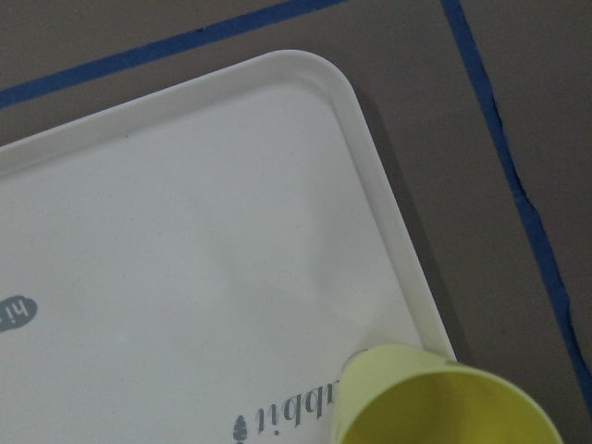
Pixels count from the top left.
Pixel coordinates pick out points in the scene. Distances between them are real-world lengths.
**Question:** If I drew a straight line from point [310, 55] to point [484, 365], how long would it be?
**Answer:** Best guess: 0.183 m.

**Question:** Point [484, 365] is how far from the camera?
**Answer:** That's 0.221 m.

**Question:** i need the depth for point [310, 55]
**Answer:** Maybe 0.221 m.

